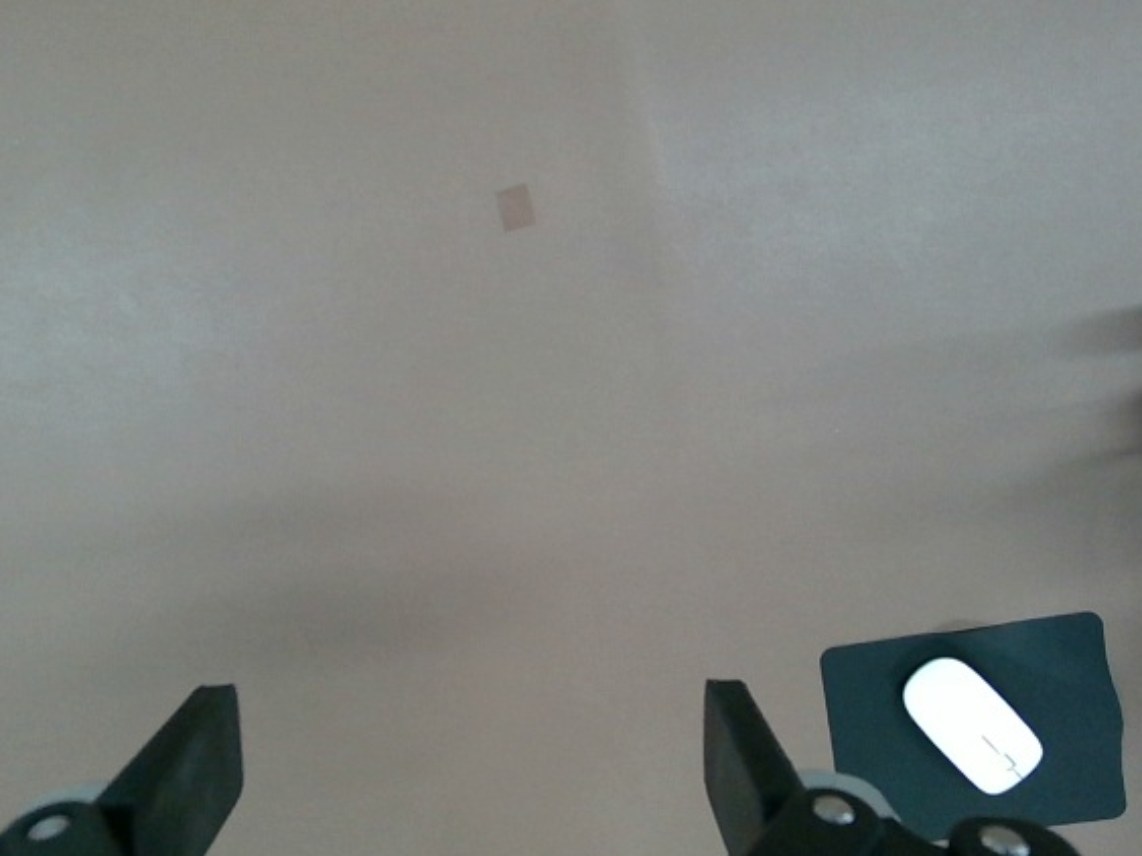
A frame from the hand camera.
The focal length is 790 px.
Input: Planning a pinch grasp on the mouse: how wide is it? Round it.
Output: 6 centimetres.
Input: Length of the mouse (longest side)? Round it.
Output: 10 centimetres.
